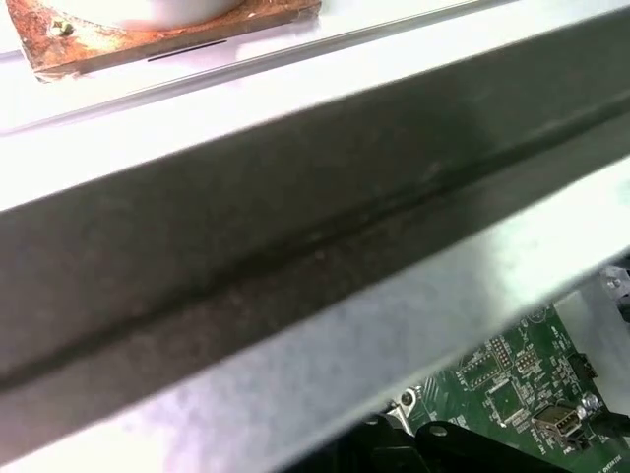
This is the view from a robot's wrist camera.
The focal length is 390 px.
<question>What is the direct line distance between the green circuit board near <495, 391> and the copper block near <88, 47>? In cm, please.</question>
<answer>about 25.9 centimetres</answer>
